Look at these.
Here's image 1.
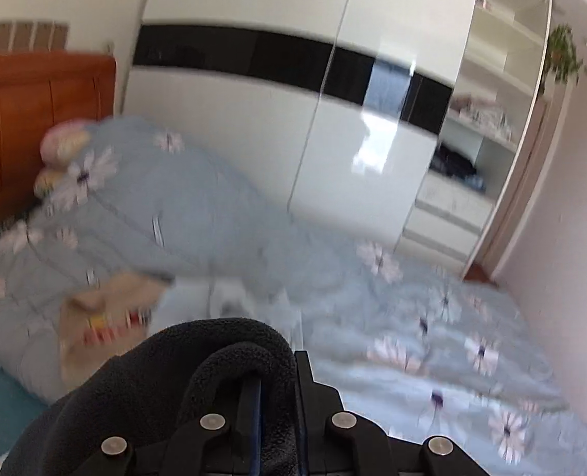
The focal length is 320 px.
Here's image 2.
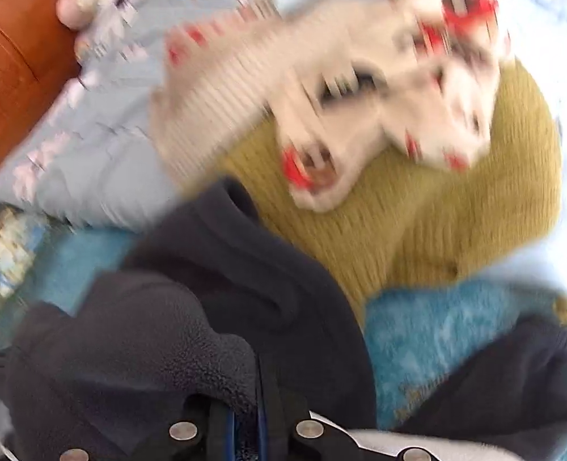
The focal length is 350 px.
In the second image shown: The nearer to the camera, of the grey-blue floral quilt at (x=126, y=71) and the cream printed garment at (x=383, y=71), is the cream printed garment.
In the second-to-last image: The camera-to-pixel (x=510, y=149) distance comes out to 135.8 centimetres.
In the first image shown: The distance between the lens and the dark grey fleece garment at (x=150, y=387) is 10.4 centimetres.
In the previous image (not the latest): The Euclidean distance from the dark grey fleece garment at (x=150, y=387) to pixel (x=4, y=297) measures 67.8 centimetres.
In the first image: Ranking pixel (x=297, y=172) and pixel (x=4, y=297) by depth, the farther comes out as pixel (x=297, y=172).
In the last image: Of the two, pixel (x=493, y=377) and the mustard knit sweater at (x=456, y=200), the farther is the mustard knit sweater at (x=456, y=200).
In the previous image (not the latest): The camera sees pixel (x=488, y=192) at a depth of 157.2 centimetres.
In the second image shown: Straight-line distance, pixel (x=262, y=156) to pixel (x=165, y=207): 16.9 centimetres.
